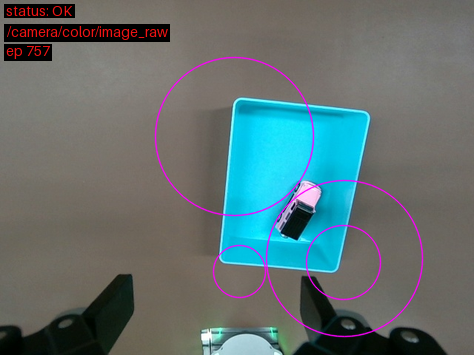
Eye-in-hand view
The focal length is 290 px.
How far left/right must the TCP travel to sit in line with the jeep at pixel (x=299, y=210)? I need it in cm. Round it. Maybe 14 cm right.
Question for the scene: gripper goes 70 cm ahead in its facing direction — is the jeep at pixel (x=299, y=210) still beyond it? no
